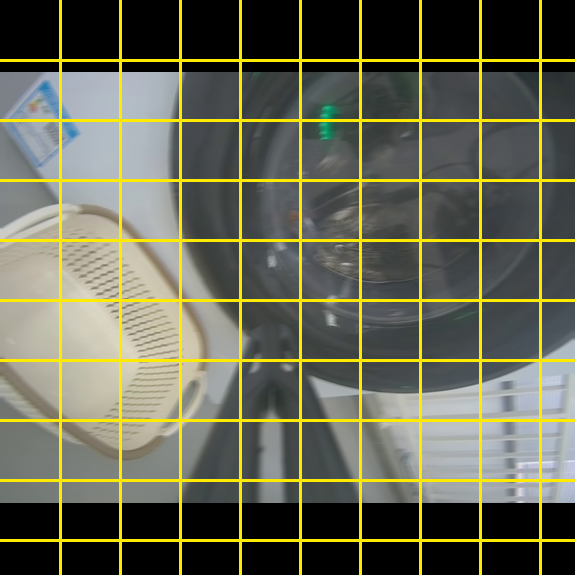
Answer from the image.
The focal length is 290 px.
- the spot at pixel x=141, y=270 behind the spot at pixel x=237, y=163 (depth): 12.5 centimeters
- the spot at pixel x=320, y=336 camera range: 39.5 centimeters
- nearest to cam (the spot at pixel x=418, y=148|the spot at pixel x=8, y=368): the spot at pixel x=8, y=368
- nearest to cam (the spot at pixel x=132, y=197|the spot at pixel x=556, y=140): the spot at pixel x=556, y=140
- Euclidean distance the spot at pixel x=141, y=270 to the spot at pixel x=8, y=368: 22.3 centimeters
